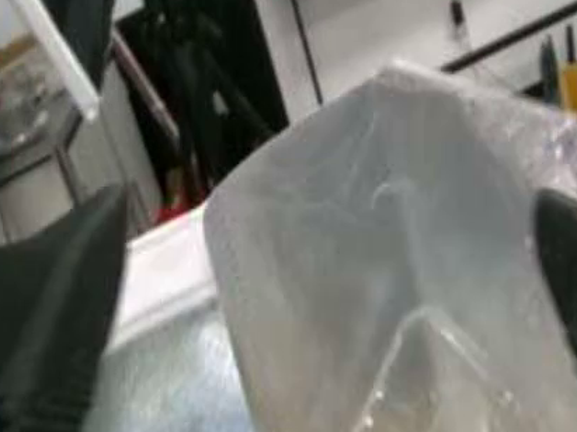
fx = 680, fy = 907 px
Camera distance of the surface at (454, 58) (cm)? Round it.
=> 281 centimetres.
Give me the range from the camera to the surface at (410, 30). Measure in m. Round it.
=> 2.76 metres.
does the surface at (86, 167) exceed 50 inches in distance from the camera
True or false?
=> True.
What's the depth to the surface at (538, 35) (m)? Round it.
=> 2.83 metres.
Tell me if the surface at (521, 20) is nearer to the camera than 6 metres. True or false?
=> True.
